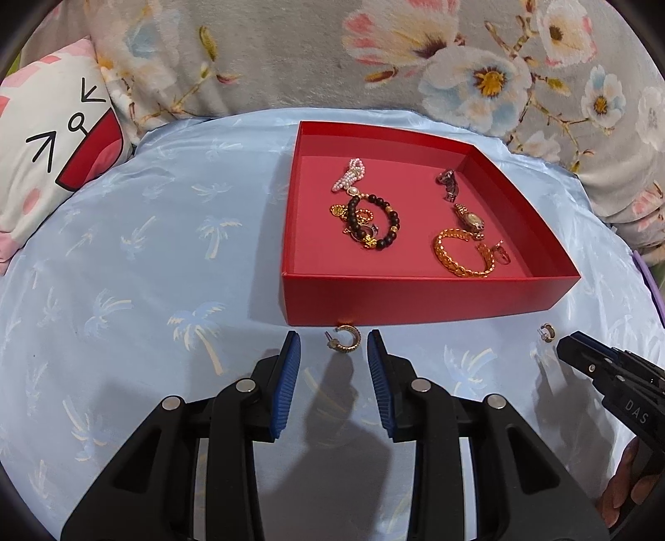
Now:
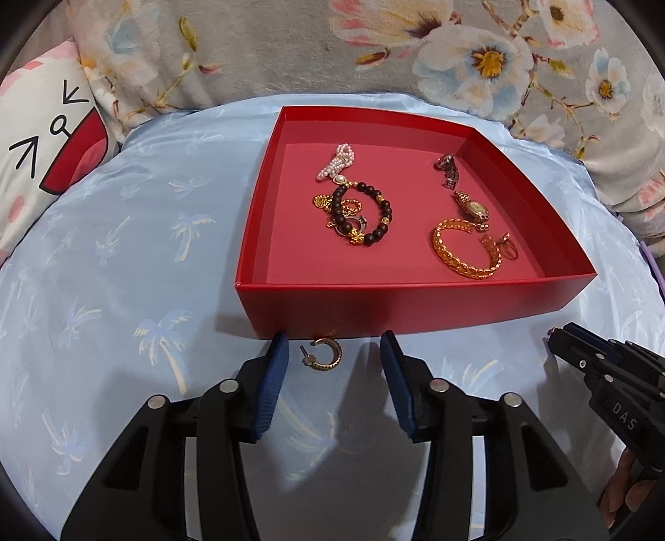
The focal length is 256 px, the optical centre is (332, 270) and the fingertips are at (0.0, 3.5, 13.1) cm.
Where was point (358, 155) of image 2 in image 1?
[369, 169]
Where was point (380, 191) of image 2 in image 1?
[389, 202]
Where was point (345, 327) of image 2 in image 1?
[364, 315]
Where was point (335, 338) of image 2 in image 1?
[355, 325]
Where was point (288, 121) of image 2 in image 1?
[304, 135]
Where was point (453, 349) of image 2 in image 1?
[453, 338]
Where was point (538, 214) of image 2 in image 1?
[528, 224]
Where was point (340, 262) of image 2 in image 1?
[357, 262]
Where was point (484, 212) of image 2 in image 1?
[480, 223]
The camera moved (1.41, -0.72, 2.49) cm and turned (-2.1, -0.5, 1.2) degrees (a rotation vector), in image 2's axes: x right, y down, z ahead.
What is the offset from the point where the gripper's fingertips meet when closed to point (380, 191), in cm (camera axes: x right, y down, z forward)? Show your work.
Match in image 1: (389, 202)
Lens distortion: small
With the camera's turn undone = (389, 202) rotated by (2.1, 0.5, -1.2) degrees = (390, 190)
Disparity in x = 390 - 380 = 10 px
Pixels from centre = 390 - 332 = 58 px
Depth = (focal length * move right - pixels from centre * move ahead) / disparity = (256 * 1.41 - 58 * 2.49) / 10 = (360.96 - 144.42) / 10 = 216.54 / 10 = 21.7 cm
Right of the camera ~ 4.2 cm
Down from the camera ~ -7.0 cm
From the fingertips = (right, down, depth) - fingertips = (4.2, -7.0, 21.7) - (0.0, 3.5, 13.1) = (4.2, -10.5, 8.6) cm
Would the fingertips close on that exact spot? no
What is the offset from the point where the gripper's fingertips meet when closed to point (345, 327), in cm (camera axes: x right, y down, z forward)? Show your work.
Match in image 1: (364, 315)
Lens distortion: small
With the camera's turn undone = (364, 315) rotated by (2.1, 0.5, -1.2) degrees = (367, 305)
Disparity in x = 367 - 345 = 22 px
Pixels from centre = 367 - 332 = 35 px
Depth = (focal length * move right - pixels from centre * move ahead) / disparity = (256 * 1.41 - 35 * 2.49) / 22 = (360.96 - 87.15) / 22 = 273.81 / 22 = 12.4 cm
Right of the camera = (x - centre x) * depth / focal length = (345 - 332) * 12.4 / 256 = 0.6 cm
Down from the camera = (y - centre y) * depth / focal length = (327 - 270) * 12.4 / 256 = 2.8 cm
From the fingertips = (right, down, depth) - fingertips = (0.6, 2.8, 12.4) - (0.0, 3.5, 13.1) = (0.6, -0.7, -0.7) cm
Would the fingertips close on that exact spot? yes
